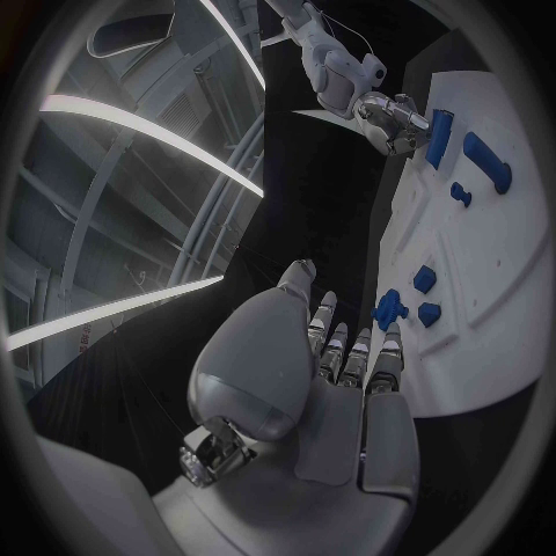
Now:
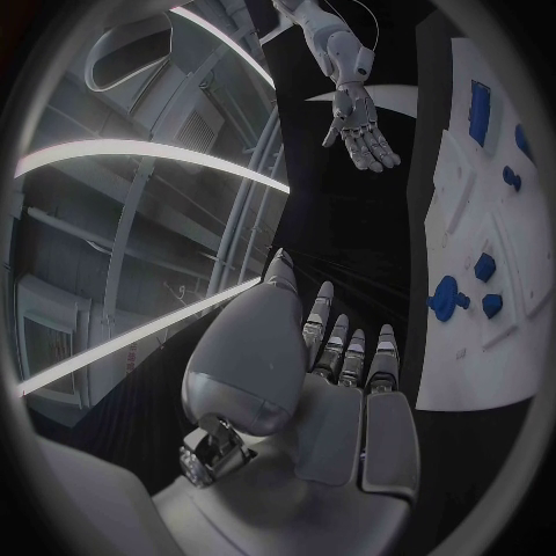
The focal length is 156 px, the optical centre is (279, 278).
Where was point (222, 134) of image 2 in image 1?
[207, 124]
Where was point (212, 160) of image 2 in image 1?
[193, 148]
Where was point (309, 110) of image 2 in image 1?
[292, 122]
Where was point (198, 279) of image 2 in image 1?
[161, 267]
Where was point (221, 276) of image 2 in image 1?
[185, 268]
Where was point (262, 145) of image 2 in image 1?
[244, 144]
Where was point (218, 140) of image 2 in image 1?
[201, 129]
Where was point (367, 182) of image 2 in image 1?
[338, 201]
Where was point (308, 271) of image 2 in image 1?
[270, 276]
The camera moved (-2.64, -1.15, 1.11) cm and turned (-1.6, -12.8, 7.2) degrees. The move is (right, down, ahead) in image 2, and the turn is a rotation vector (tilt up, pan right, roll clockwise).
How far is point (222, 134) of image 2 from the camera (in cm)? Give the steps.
In image 1: (207, 124)
Lens distortion: too large to triangulate
Depth by eye ≈ 218.4 cm
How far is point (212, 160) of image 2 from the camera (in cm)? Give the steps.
In image 1: (193, 148)
Lens distortion: too large to triangulate
Depth by eye ≈ 133.0 cm
